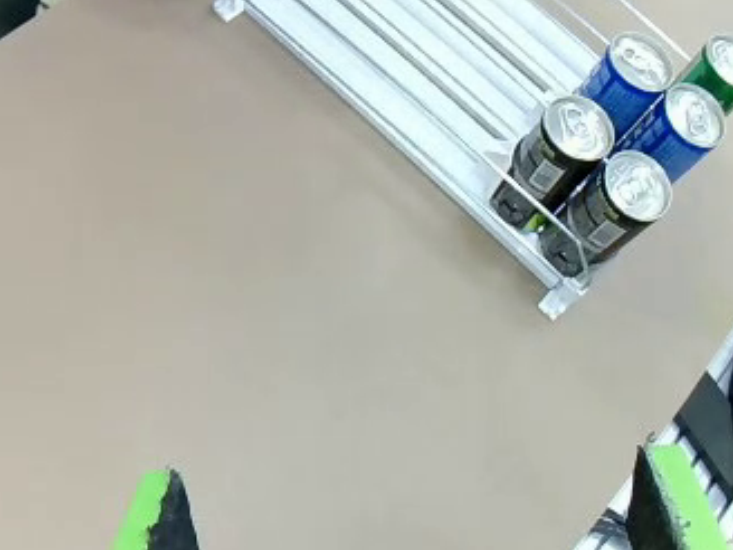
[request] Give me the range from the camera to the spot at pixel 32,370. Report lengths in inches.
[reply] Close to 20.4 in.
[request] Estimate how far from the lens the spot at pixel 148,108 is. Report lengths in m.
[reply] Looks like 0.604 m.
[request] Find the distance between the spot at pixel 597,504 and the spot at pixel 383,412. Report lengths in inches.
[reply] approx 7.0 in
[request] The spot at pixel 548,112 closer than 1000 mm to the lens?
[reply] Yep.
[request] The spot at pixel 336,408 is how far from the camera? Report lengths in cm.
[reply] The depth is 55.6 cm.
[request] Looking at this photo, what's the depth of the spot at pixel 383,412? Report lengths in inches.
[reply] The camera is 22.1 in from the spot at pixel 383,412.
